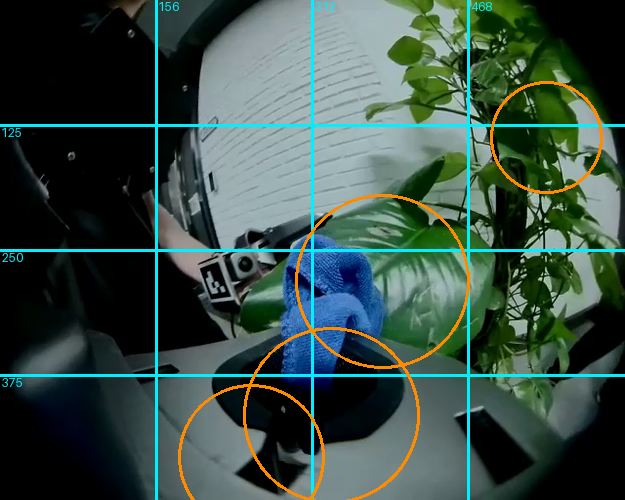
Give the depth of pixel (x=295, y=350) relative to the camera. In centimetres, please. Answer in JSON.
{"answer_cm": 6.9}
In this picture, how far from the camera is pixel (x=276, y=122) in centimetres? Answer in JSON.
{"answer_cm": 67.0}
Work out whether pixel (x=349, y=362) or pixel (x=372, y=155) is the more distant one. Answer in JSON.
{"answer": "pixel (x=372, y=155)"}
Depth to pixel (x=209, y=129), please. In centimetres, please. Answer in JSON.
{"answer_cm": 89.3}
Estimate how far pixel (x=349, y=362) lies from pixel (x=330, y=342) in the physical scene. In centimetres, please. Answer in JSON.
{"answer_cm": 1.6}
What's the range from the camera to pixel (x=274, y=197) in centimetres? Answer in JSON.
{"answer_cm": 83.4}
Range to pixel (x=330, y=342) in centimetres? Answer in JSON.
{"answer_cm": 6.9}
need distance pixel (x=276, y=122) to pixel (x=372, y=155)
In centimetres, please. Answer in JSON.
{"answer_cm": 57.3}
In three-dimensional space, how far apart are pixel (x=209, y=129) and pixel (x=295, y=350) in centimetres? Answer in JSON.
{"answer_cm": 157.3}
